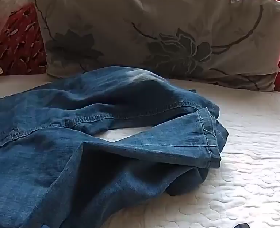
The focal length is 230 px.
distance camera to the grey flowered pillow near (x=163, y=29):
48.8 cm
range to the point at (x=91, y=125):
34.1 cm
closer to camera (the jeans near (x=46, y=157) vs the point at (x=98, y=176)):
the point at (x=98, y=176)
camera-to-point at (x=43, y=136) distance:
29.7 cm
the point at (x=236, y=42) z distance from camera:
48.2 cm
z offset the point at (x=29, y=74) from the point at (x=224, y=137):
37.2 cm
